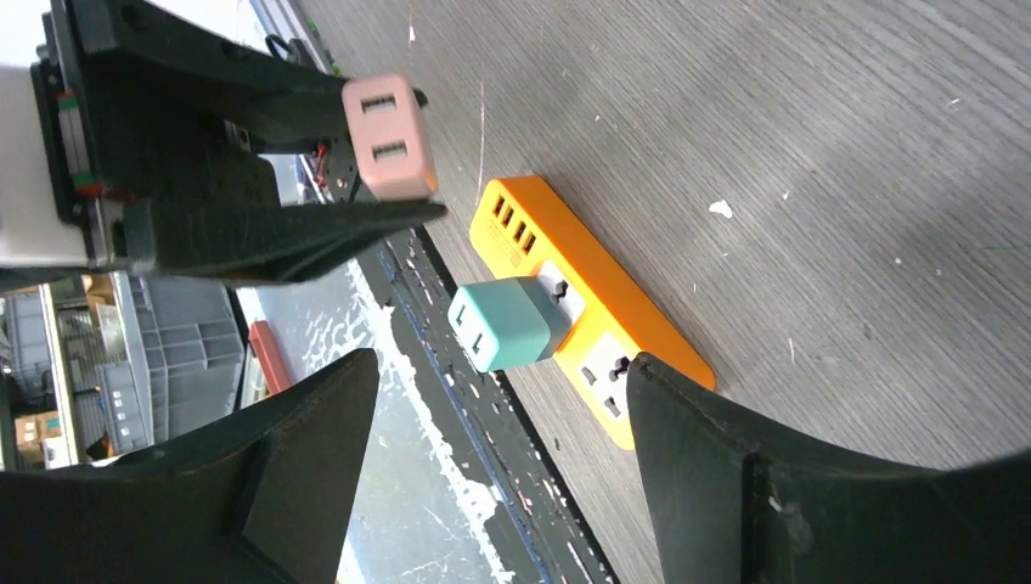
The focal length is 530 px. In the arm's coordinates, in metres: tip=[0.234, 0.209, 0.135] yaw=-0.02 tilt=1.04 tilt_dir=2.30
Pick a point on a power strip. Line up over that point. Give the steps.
Power strip: pixel (531, 237)
Going straight down, the gripper lands at: (720, 304)
Error right in the picture ~ -0.094 m
Error up in the picture ~ 0.025 m
Picture right, in the arm's axes = (cos(yaw), sin(yaw)) = (cos(-0.02), sin(-0.02)) = (1.000, -0.020)
Picture up, in the arm's axes = (-sin(yaw), cos(yaw)) = (0.020, 1.000)
Move = error right * picture right + error up * picture up = -0.094 * (1.000, -0.020) + 0.025 * (0.020, 1.000) = (-0.093, 0.027) m
Goal = tip + move = (0.234, 0.209) + (-0.093, 0.027) = (0.141, 0.236) m
Length of the move = sqrt((-0.093)**2 + 0.027**2) = 0.097 m
Already lined up (within 0.02 m)? 0.097 >= 0.02, so no
